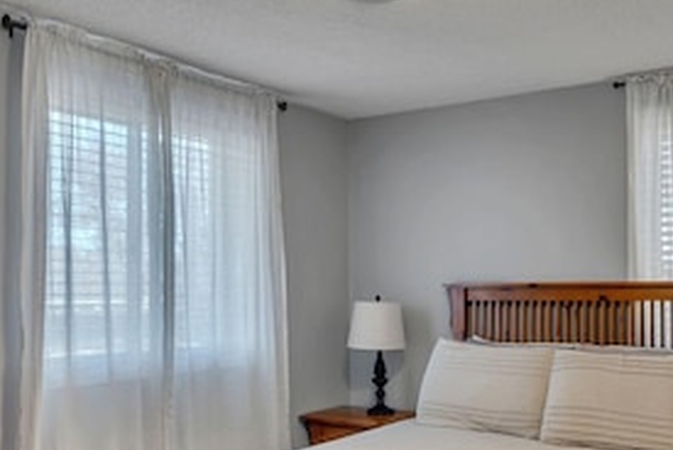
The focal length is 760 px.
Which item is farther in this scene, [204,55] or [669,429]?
[204,55]

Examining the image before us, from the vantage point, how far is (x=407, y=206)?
14.5ft

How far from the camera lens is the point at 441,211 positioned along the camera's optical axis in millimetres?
4275

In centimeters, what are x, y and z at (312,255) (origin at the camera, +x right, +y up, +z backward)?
(-13, -19, -440)

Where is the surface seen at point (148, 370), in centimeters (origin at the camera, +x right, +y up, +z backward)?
(-81, -64, -339)

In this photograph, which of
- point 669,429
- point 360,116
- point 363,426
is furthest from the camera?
point 360,116

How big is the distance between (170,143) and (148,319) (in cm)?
79

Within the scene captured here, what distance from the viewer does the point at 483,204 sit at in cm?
412

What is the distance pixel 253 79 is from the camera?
387 centimetres

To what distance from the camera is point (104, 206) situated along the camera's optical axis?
10.7 feet

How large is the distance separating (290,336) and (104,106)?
1.58m

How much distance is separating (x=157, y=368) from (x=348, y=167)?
1.82 m

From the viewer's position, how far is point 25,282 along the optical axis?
298 cm

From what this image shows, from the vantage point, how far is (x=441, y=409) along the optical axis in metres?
3.30

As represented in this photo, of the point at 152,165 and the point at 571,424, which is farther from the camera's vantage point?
the point at 152,165

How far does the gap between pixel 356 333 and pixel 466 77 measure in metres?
1.47

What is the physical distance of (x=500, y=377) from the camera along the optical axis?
320 centimetres

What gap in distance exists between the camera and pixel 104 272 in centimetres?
322

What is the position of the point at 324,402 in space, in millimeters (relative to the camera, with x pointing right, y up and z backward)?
(-62, -1038, -4381)

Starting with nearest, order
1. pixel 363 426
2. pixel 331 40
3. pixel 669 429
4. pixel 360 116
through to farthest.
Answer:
pixel 669 429 < pixel 331 40 < pixel 363 426 < pixel 360 116

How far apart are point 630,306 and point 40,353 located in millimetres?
2502

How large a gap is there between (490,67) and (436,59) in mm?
272

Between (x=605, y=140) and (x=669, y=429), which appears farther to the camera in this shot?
(x=605, y=140)
